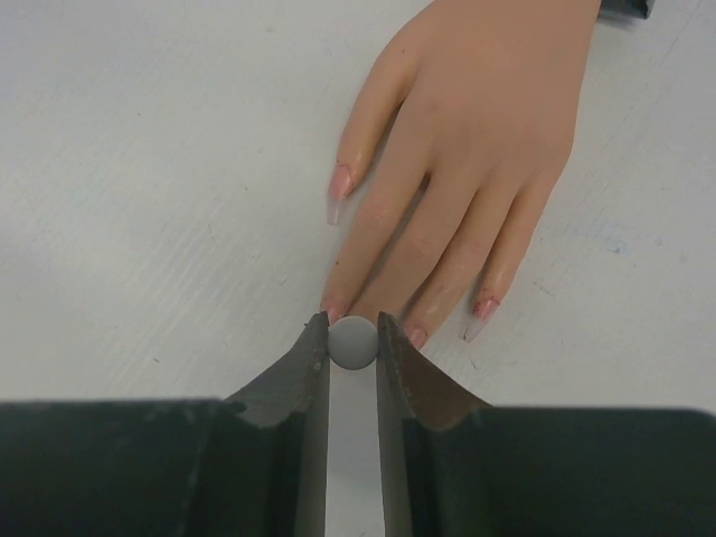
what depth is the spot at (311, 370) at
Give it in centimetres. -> Close to 9.5 cm.
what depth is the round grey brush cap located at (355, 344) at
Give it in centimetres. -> Close to 12.5 cm.
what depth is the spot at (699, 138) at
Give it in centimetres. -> Close to 19.3 cm.
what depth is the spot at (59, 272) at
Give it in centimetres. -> Close to 18.4 cm.
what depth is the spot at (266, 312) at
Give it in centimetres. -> Close to 18.1 cm.
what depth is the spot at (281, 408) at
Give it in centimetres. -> Close to 7.4 cm.
